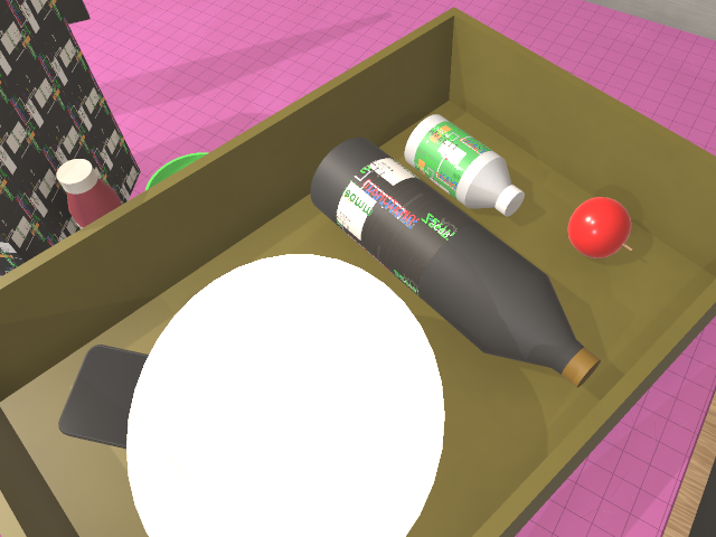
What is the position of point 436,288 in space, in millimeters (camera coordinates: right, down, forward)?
(69, 17, 555)

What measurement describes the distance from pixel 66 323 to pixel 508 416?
40.0 centimetres

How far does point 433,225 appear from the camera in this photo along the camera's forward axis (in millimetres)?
564

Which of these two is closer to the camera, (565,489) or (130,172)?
(565,489)

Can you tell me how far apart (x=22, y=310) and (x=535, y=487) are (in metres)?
0.43

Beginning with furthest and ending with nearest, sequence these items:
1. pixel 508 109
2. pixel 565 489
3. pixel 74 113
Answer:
pixel 508 109 > pixel 74 113 > pixel 565 489

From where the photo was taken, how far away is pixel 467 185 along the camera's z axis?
0.64 meters

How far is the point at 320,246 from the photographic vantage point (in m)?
0.67

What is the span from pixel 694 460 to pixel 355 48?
1148mm

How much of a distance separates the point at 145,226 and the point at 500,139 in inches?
16.00

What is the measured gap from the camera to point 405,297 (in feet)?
2.06

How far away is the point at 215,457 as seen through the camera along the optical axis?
49.2 cm

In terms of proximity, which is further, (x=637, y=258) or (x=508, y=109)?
(x=508, y=109)

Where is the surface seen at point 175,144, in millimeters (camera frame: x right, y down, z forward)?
(-217, -147, 775)

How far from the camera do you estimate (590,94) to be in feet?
1.99

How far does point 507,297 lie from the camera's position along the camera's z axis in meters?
0.52

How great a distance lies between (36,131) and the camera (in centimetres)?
56.1
